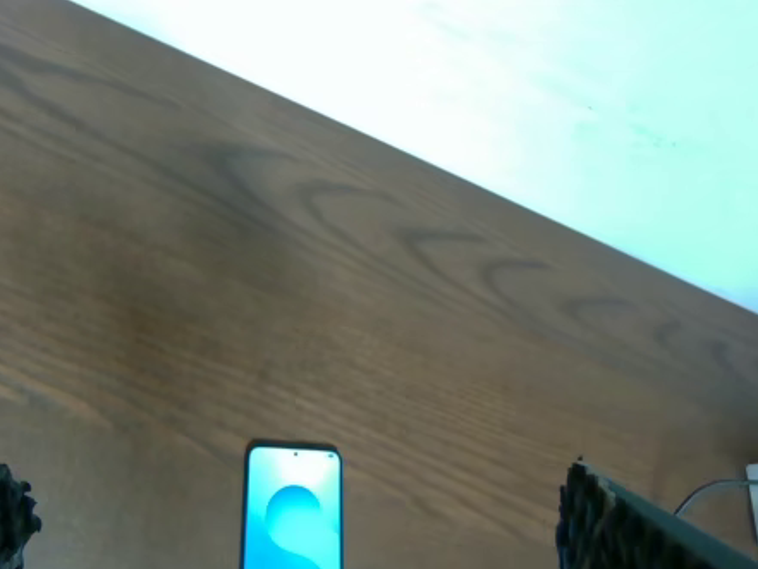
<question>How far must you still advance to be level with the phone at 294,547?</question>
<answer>~20.7 centimetres</answer>
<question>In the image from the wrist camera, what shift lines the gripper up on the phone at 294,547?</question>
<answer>left: 0.4 centimetres, down: 25.3 centimetres</answer>
